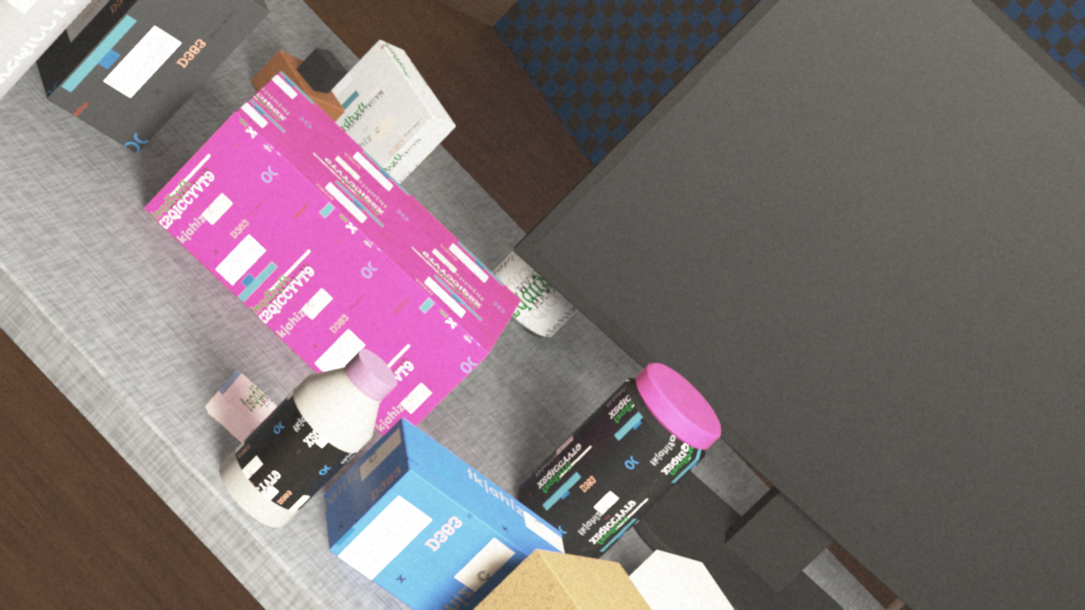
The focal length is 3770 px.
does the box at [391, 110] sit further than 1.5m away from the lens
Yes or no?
Yes.
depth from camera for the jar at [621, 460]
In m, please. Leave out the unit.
2.51
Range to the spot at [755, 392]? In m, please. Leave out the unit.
2.72
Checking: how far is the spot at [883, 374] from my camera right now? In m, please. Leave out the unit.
2.70
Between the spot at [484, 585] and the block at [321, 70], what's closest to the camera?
spot at [484, 585]
